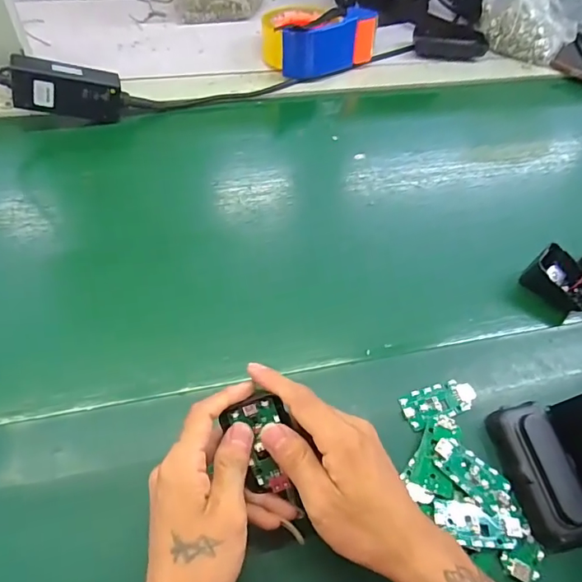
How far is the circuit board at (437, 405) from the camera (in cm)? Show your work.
Edge pixels: (403, 416), (473, 388)
True size ≈ 6.6 cm
Size in the image = √((473 - 403)² + (416 - 388)²) = 75 px
Focal length ≈ 470 px
Distance = focal length · true size / size in the image = 470 · 6.6 / 75 = 41.4 cm
